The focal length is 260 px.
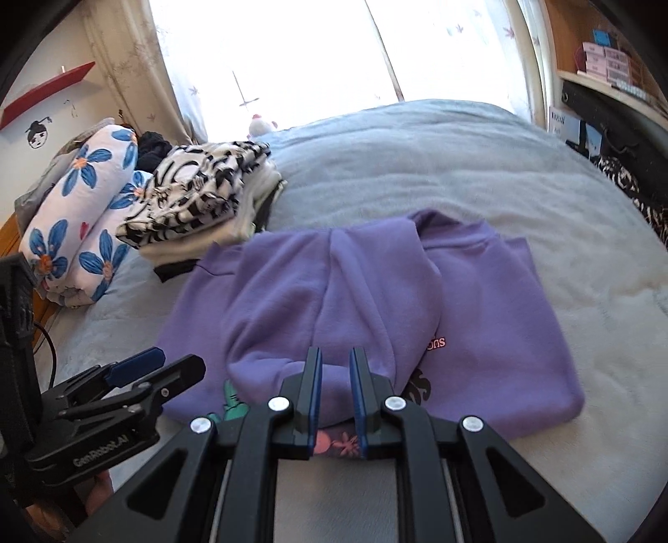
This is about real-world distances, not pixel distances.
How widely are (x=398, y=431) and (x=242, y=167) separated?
19.20 inches

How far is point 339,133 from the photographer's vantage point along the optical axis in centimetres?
73.4

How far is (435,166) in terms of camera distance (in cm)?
47.2

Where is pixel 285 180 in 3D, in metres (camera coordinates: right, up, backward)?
(-0.121, 0.265, -0.584)

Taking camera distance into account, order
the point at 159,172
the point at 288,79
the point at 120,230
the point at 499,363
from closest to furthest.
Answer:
1. the point at 499,363
2. the point at 120,230
3. the point at 159,172
4. the point at 288,79

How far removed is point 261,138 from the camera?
3.288 ft

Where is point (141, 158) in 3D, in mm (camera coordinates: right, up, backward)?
(-850, 571, -776)

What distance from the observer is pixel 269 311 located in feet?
0.84

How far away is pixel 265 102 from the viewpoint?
104.6cm

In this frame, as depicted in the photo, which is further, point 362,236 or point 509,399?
point 362,236

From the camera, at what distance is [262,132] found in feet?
3.66

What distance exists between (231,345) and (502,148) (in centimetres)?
70.9

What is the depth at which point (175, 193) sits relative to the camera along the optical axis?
0.41 meters

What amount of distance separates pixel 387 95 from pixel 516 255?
3.552ft

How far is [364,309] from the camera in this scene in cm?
23.4

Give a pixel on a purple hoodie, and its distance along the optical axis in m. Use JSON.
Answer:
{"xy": [493, 301], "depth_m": 0.239}

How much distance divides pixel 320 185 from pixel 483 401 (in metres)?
0.50

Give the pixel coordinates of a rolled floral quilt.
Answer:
(79, 209)

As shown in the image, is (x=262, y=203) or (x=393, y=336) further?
(x=262, y=203)
